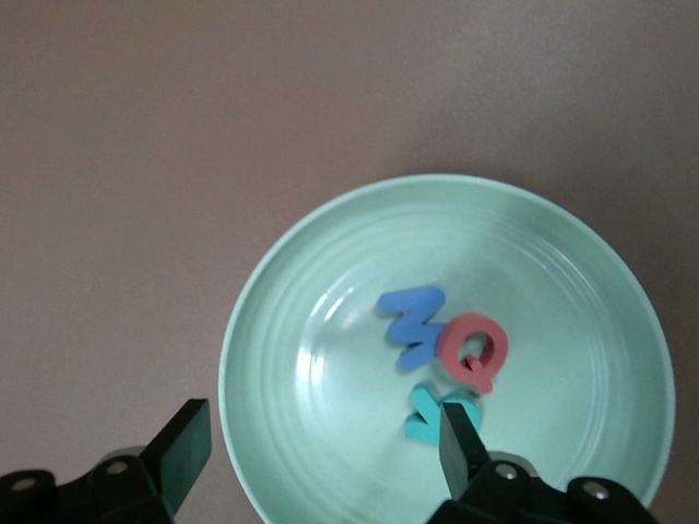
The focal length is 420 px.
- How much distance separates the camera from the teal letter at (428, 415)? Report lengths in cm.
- 20.5 cm
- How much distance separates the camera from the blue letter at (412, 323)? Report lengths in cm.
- 20.3 cm
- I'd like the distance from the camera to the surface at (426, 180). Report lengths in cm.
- 18.5 cm
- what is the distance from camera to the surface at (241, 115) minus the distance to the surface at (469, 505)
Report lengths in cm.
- 13.4 cm
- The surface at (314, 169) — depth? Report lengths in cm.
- 21.8 cm
